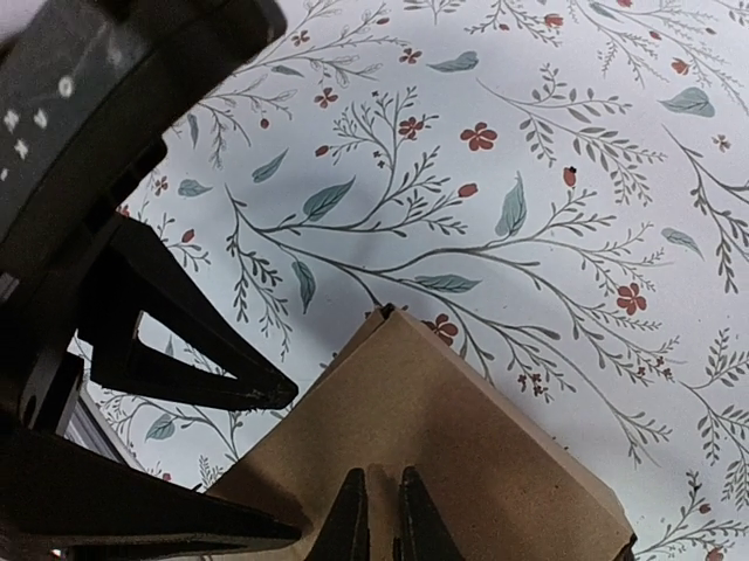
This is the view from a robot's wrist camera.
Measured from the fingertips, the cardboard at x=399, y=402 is 0.9 inches away.
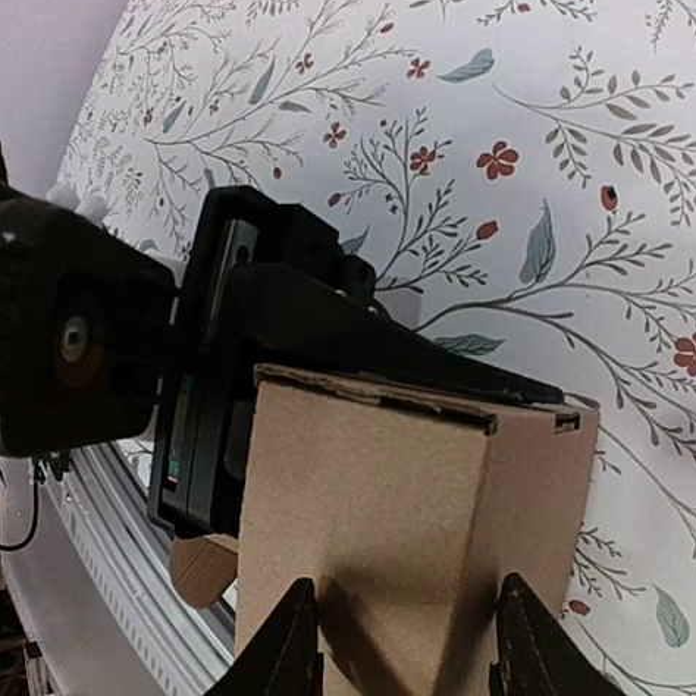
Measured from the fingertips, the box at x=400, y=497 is 1.1 inches away.
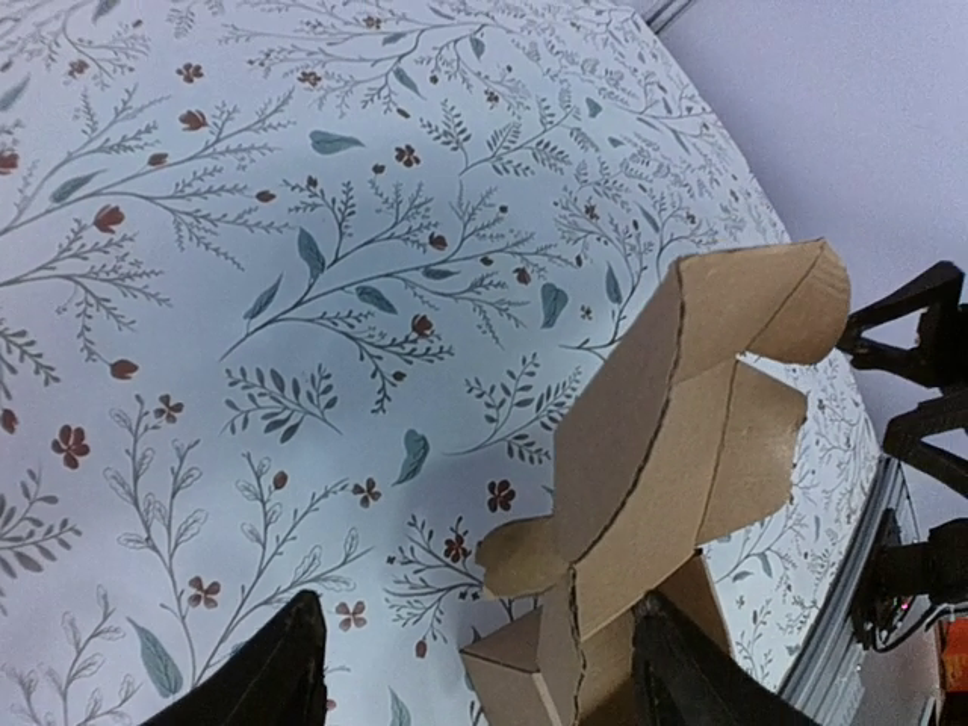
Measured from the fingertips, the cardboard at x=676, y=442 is 4.3 inches away.
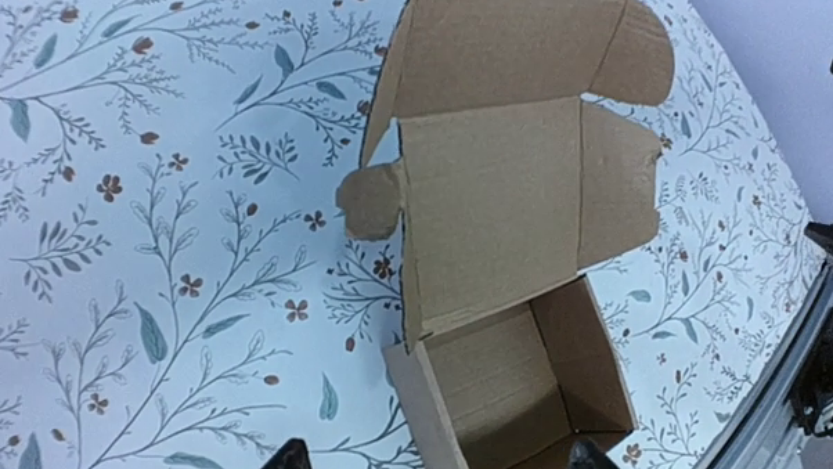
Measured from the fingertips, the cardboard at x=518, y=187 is 5.9 inches away.
